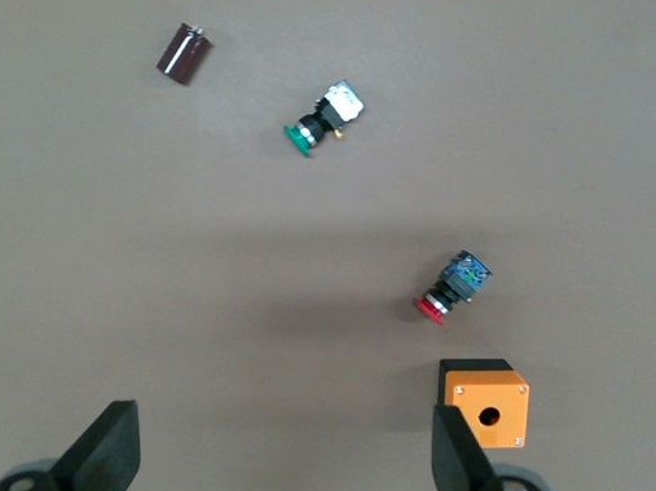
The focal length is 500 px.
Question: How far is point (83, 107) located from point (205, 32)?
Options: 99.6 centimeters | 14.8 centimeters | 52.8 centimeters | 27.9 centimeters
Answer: 14.8 centimeters

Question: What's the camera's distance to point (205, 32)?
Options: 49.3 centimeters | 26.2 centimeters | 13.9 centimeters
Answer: 49.3 centimeters

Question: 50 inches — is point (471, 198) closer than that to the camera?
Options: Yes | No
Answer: Yes

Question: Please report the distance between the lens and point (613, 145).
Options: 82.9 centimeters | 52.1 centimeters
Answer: 52.1 centimeters

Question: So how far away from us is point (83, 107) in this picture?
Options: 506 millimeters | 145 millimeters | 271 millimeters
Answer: 506 millimeters

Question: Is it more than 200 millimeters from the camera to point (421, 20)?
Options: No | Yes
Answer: Yes

